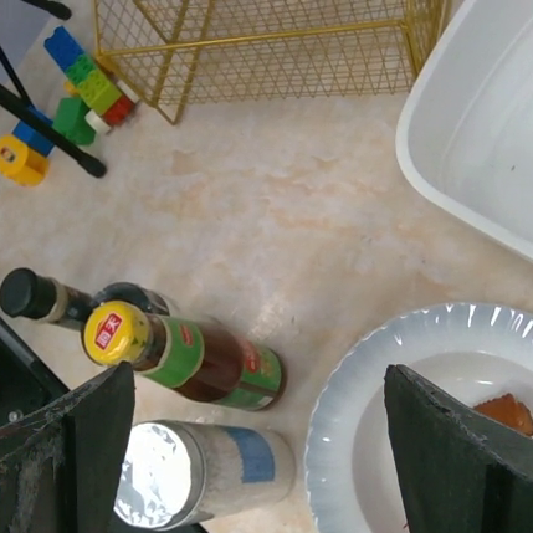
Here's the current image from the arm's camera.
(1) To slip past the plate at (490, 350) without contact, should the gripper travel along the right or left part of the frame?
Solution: Left
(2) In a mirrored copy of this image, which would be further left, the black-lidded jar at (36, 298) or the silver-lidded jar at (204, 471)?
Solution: The silver-lidded jar
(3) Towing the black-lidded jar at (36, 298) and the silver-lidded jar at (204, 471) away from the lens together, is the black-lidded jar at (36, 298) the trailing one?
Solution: No
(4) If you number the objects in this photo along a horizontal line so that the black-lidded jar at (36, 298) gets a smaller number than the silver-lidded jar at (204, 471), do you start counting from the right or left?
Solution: Left
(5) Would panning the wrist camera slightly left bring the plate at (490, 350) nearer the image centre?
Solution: No
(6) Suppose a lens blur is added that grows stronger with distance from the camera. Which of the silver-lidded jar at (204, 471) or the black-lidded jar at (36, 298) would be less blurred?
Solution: The silver-lidded jar
